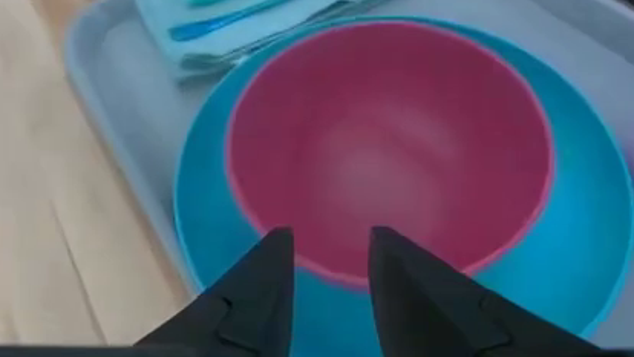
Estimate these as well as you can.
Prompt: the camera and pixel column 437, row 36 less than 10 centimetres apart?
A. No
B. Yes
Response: A

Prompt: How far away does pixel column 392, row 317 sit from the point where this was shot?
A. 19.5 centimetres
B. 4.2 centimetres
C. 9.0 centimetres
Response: C

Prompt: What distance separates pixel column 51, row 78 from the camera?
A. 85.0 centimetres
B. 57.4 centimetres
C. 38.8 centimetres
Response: C

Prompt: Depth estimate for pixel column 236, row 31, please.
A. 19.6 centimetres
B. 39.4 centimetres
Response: B

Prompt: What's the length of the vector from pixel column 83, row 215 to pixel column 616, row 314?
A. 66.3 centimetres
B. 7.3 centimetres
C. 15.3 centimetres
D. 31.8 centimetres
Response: D

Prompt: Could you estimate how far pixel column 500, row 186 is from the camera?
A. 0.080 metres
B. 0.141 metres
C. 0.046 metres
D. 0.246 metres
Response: D

